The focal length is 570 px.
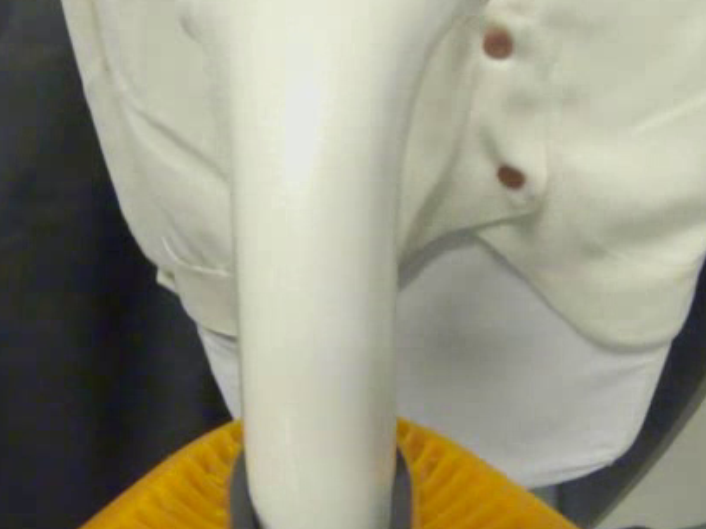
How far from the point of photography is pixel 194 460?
0.399ft

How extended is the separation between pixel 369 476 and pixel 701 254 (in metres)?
0.27

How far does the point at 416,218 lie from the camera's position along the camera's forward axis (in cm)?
30.8

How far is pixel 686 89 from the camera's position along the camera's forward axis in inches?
9.47

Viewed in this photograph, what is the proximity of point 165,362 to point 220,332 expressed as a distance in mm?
248

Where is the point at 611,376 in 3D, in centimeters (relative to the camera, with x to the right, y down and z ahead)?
(17.3, 9.1, 34.9)

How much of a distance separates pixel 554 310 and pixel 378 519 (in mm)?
248

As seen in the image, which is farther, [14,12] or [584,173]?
[14,12]

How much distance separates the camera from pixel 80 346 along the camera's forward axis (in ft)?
1.70

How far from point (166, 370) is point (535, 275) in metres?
0.45

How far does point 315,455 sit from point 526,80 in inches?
8.91

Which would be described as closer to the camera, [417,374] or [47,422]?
[417,374]

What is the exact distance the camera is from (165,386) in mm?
614

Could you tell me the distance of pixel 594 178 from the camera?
0.27 m

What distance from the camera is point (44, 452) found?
500 millimetres

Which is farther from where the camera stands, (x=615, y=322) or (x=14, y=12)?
(x=14, y=12)

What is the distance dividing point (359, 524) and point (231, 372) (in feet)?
1.08

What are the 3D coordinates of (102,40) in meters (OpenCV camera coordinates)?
(-0.150, -0.150, 0.290)

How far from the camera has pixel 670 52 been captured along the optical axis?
23.2cm

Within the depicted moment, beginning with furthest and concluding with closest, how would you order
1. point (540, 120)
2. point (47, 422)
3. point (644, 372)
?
point (47, 422) > point (644, 372) > point (540, 120)

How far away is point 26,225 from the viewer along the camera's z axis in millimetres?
449

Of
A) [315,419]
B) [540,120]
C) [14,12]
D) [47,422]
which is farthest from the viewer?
[47,422]

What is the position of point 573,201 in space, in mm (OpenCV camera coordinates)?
(116, -35, 281)
